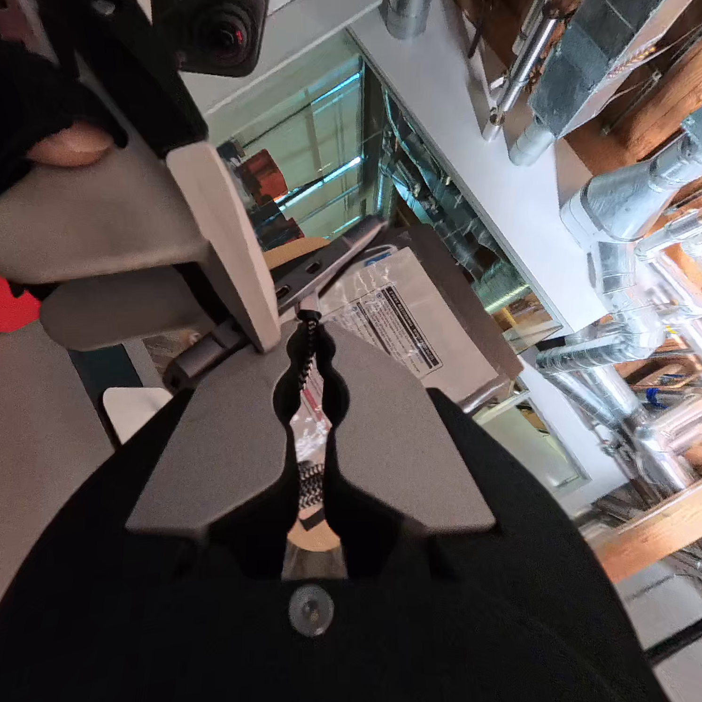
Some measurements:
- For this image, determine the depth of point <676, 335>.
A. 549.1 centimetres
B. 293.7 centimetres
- B.
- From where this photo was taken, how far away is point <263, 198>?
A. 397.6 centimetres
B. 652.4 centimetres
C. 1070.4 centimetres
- A.
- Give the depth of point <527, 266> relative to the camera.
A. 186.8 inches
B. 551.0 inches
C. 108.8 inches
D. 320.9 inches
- C.
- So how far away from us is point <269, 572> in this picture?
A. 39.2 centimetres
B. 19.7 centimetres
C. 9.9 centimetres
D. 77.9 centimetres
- B.
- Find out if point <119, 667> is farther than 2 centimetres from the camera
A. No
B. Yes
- B.
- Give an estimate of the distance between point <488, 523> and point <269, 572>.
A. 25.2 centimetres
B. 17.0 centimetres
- B.
